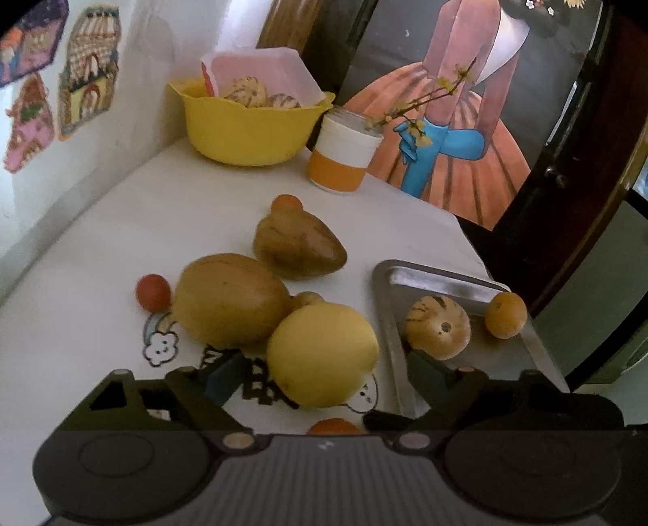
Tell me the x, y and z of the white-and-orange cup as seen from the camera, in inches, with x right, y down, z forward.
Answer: (0.9, -6.5, 13.8)
